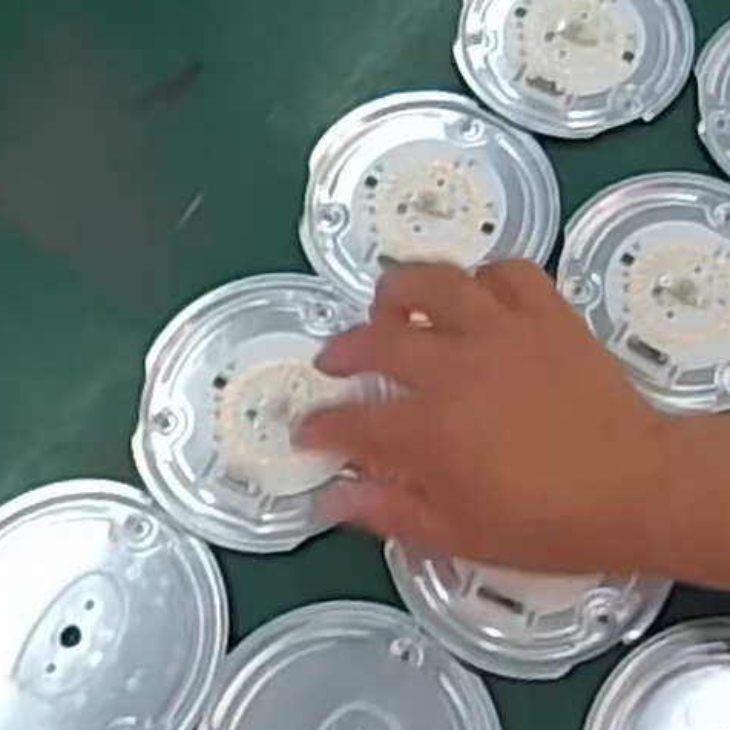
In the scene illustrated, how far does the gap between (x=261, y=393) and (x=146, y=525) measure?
0.063 meters

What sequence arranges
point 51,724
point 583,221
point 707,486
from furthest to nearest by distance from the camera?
point 583,221, point 51,724, point 707,486

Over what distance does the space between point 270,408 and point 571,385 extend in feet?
0.448

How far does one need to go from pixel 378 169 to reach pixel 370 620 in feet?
0.601

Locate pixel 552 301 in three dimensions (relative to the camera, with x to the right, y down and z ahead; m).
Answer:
(0.063, -0.021, 0.383)

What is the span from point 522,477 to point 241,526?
123 millimetres

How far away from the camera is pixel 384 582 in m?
0.430

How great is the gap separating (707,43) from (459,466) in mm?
248

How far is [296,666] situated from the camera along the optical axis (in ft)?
1.385

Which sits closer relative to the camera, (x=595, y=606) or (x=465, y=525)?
(x=465, y=525)

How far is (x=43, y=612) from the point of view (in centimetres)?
43.2

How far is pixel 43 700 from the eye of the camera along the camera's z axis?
0.422 m

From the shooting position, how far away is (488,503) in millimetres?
369

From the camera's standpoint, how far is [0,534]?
1.462 feet

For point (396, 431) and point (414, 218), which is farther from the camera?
point (414, 218)

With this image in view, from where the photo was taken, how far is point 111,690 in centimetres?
42.1

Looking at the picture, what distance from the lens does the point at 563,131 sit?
0.487 m

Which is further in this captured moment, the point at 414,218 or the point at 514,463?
the point at 414,218

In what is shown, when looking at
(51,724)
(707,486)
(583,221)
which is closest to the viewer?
(707,486)

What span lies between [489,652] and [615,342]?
12.8cm

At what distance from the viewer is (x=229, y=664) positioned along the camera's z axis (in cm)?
42.3

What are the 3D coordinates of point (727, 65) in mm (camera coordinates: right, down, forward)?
(161, -133, 492)

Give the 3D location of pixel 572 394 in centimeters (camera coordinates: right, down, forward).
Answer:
(6.5, 0.9, 35.7)
